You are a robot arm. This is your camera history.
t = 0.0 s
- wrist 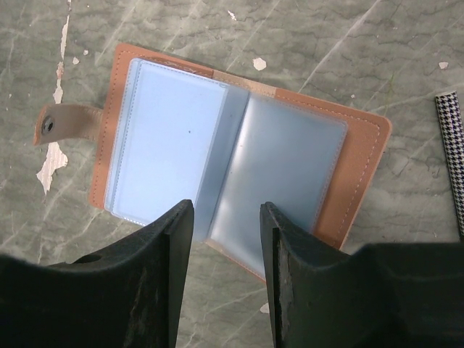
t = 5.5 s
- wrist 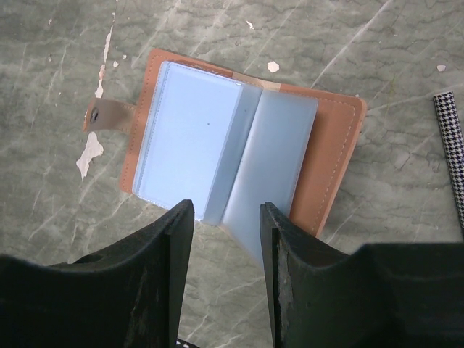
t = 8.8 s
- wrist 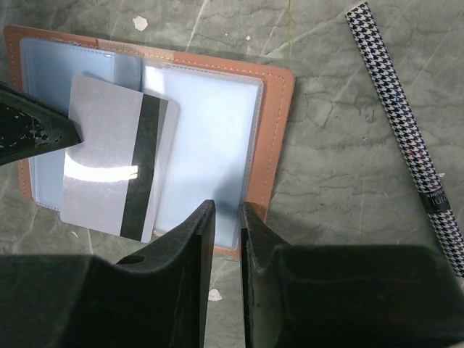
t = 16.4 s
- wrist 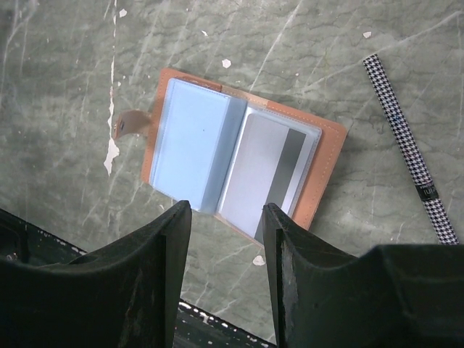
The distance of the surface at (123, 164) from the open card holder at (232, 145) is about 12.5 centimetres.
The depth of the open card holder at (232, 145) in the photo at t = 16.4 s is 21.7 centimetres.
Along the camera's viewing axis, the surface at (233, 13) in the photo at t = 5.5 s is 18.0 centimetres out.
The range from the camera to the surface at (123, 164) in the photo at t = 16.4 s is 27.9 centimetres.
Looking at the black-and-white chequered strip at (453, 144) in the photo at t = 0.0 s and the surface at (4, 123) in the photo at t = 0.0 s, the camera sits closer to the black-and-white chequered strip at (453, 144) in the photo at t = 0.0 s.
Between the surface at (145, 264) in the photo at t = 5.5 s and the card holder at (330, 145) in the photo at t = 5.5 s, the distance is 8.9 centimetres.
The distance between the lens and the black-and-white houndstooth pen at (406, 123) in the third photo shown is 11.7 centimetres.
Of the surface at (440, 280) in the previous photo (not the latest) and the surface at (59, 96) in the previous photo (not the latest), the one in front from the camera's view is the surface at (440, 280) in the previous photo (not the latest).
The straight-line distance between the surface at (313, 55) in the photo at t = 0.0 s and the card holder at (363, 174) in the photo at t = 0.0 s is 7.0 centimetres.
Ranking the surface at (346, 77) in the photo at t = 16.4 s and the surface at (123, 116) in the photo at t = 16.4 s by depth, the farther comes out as the surface at (123, 116) in the photo at t = 16.4 s.
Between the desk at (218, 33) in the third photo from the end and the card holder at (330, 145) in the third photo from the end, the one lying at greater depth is the desk.
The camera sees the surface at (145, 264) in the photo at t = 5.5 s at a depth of 8.3 centimetres.
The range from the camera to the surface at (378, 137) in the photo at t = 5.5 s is 17.8 centimetres.
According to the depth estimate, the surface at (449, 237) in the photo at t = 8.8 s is 12.7 centimetres from the camera.
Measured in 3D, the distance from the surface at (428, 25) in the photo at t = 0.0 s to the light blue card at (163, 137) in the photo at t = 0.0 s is 15.3 centimetres.
